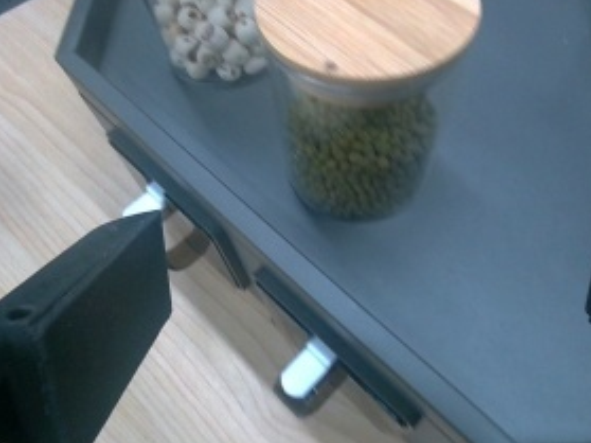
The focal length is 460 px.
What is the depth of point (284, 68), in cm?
12.5
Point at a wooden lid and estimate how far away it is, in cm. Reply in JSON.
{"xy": [367, 11], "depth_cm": 12.9}
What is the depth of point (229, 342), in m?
0.277
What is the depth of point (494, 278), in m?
0.171
